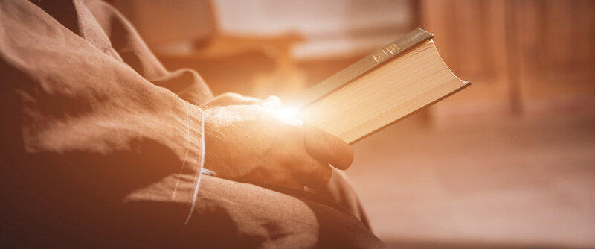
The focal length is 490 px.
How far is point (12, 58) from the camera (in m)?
0.325
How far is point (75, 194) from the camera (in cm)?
33.1
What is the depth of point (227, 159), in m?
0.402
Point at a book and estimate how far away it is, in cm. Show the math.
Position in the image: (379, 89)
Opposite edges: (303, 120), (443, 62)
Span in pixels = √((443 − 303)² + (120 − 62)²) = 152 px
True span ≈ 14.0 cm
Depth = focal length × true span ÷ span in pixels = 490 × 14.0 ÷ 152 = 45.1 cm
